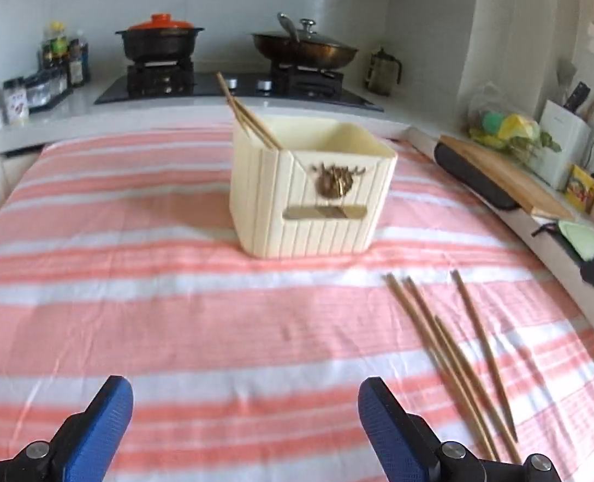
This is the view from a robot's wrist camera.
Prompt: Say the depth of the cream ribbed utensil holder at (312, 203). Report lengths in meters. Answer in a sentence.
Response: In this image, the depth of the cream ribbed utensil holder at (312, 203) is roughly 0.338 m.

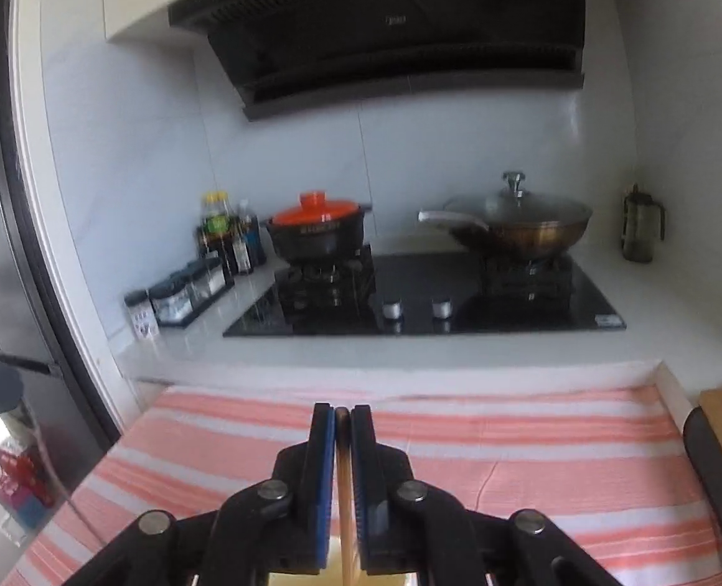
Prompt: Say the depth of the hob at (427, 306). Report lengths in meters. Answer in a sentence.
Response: In this image, the depth of the hob at (427, 306) is roughly 0.719 m.

